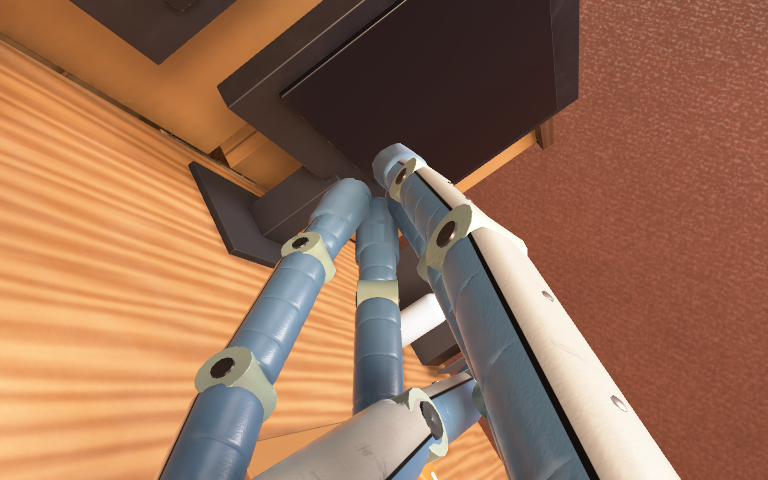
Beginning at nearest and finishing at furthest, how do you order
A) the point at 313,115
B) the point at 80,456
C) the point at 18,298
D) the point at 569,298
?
the point at 80,456
the point at 18,298
the point at 313,115
the point at 569,298

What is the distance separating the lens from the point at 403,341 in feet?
3.63

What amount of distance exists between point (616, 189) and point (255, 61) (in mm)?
1728

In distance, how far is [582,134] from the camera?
6.739ft

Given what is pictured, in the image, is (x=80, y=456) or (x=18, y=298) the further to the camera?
(x=18, y=298)

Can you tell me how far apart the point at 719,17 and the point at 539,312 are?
2441 mm

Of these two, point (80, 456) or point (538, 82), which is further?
point (538, 82)

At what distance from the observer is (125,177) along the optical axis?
58.1cm

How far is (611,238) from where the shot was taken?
1930 millimetres

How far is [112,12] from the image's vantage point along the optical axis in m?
0.40

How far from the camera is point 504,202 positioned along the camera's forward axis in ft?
6.88

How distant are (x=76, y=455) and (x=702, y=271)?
1.97 m

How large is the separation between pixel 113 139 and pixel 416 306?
679 mm

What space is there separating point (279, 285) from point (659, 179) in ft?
6.82

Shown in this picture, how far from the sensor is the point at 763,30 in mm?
1918

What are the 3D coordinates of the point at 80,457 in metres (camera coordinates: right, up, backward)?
(-0.191, -0.137, -0.329)

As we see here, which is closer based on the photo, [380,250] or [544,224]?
[380,250]

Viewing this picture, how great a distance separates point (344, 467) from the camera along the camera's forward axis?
0.07 metres

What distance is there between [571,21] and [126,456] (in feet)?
2.49

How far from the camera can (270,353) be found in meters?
0.12

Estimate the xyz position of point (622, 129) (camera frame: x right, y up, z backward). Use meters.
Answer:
(0.916, 0.425, -2.007)

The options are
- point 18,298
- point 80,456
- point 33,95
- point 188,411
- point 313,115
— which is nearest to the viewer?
point 188,411

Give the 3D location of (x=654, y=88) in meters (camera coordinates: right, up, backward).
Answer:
(1.037, 0.581, -2.002)
